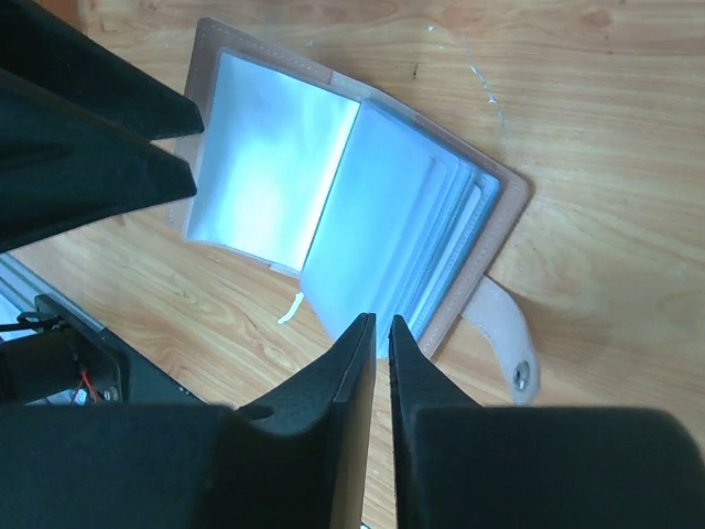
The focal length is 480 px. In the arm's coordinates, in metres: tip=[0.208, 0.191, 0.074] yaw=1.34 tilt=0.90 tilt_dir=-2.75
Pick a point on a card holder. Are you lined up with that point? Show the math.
Card holder: at (443, 289)
Spot straight below the gripper: (471, 288)
Error right in the picture ≈ -0.011 m
Error up in the picture ≈ -0.001 m
Picture right, in the arm's axes = (cos(yaw), sin(yaw)) = (cos(1.34), sin(1.34)) = (0.229, 0.973)
Picture up, in the arm's axes = (-sin(yaw), cos(yaw)) = (-0.973, 0.229)
Move = error right × picture right + error up × picture up = -0.011 × (0.229, 0.973) + (-0.001) × (-0.973, 0.229) = (-0.002, -0.011) m
Goal = tip + move = (0.208, 0.191) + (-0.002, -0.011) = (0.206, 0.180) m
Distance to move = √((-0.002)² + (-0.011)²) = 0.011 m
Lined up (within 0.02 m)? 0.011 < 0.02, so yes
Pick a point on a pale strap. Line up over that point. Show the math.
Pale strap: at (491, 311)
Spot straight below the gripper: (471, 288)
Error right in the picture ≈ 0.009 m
Error up in the picture ≈ -0.008 m
Picture right, in the arm's axes = (cos(yaw), sin(yaw)) = (cos(1.34), sin(1.34)) = (0.229, 0.973)
Picture up, in the arm's axes = (-sin(yaw), cos(yaw)) = (-0.973, 0.229)
Move = error right × picture right + error up × picture up = 0.009 × (0.229, 0.973) + (-0.008) × (-0.973, 0.229) = (0.010, 0.007) m
Goal = tip + move = (0.208, 0.191) + (0.010, 0.007) = (0.218, 0.198) m
Distance to move = √(0.010² + 0.007²) = 0.012 m
Already lined up (within 0.02 m)? 0.012 < 0.02, so yes
